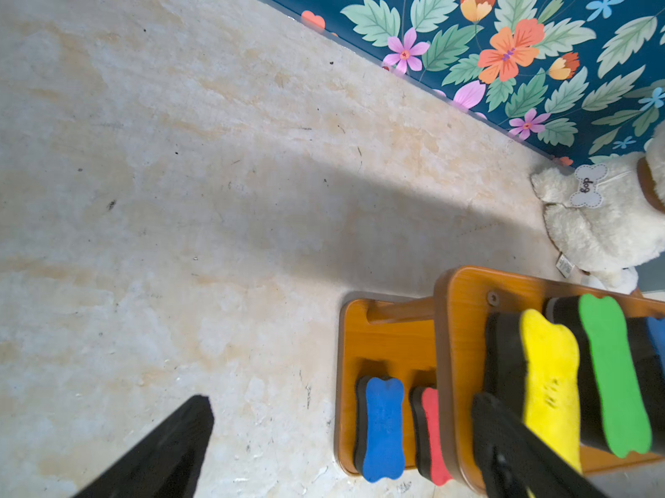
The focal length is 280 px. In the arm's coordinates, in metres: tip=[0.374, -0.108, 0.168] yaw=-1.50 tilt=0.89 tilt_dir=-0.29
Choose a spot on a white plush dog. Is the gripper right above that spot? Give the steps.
White plush dog: pixel (615, 213)
Going straight down, the gripper lands at: (272, 380)
Offset right in the image ≈ 0.407 m
Offset up in the image ≈ 0.180 m
Image right, in the arm's axes = (cos(yaw), sin(yaw)) = (cos(-1.50), sin(-1.50)) = (0.071, -0.997)
Image up, in the arm's axes = (-sin(yaw), cos(yaw)) = (0.997, 0.071)
Move = offset right * image right + offset up * image up = 0.407 * (0.071, -0.997) + 0.180 * (0.997, 0.071) = (0.208, -0.393) m
Goal = tip + move = (0.374, -0.108) + (0.208, -0.393) = (0.582, -0.501) m
Length of the move = sqrt(0.208^2 + (-0.393)^2) = 0.445 m
Lined up (within 0.02 m)? 0.445 >= 0.02, so no
